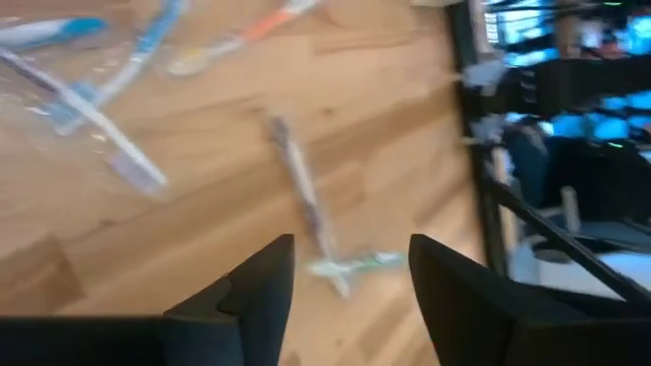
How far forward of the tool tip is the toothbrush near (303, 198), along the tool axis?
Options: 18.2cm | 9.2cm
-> 18.2cm
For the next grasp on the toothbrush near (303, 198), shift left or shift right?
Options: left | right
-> left
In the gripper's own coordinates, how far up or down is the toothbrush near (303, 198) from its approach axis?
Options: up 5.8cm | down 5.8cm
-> down 5.8cm
